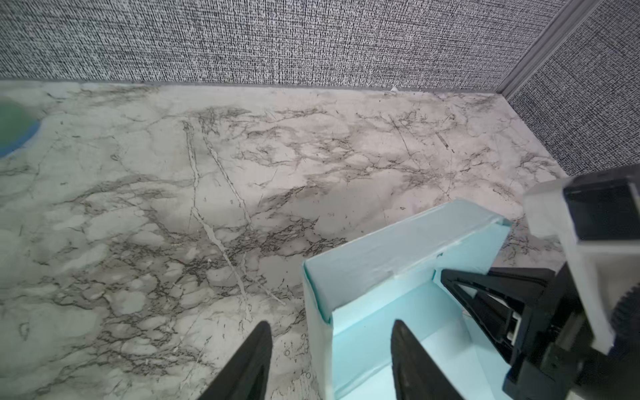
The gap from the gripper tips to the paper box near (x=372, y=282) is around 4.1 cm.
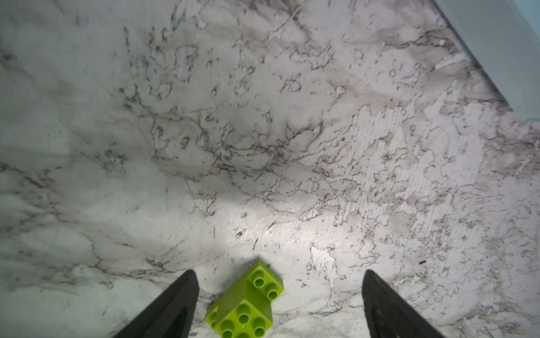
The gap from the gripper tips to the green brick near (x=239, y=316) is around 6.5 cm.
